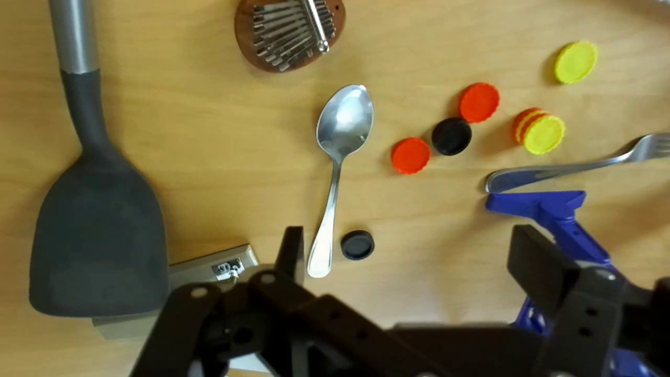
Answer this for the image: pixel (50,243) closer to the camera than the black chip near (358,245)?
Yes
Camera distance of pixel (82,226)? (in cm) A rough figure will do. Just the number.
28
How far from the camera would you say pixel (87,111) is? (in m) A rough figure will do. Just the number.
0.24
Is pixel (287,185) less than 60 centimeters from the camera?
Yes
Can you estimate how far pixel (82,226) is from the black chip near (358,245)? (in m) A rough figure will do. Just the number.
0.22
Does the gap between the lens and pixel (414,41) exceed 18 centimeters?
Yes
